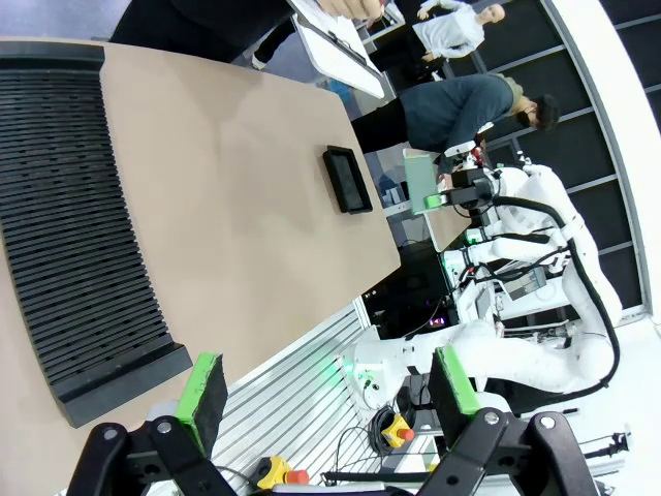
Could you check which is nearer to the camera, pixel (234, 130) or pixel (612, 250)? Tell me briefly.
Should be pixel (234, 130).
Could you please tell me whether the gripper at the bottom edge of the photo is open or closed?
The gripper is open.
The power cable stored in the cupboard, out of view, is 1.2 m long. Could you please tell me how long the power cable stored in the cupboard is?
1.2 m
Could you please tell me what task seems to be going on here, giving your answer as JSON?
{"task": "robot handling or sorting setup at a table with a black slotted rack and a small black tray", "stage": "nothing is being held between the nearest gripper's fingers"}
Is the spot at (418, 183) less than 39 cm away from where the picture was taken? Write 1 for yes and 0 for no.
0
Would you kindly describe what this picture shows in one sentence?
A robot workspace with a tan table holding a black slotted rack and a small black tray, with white robot arms and several people in the background.
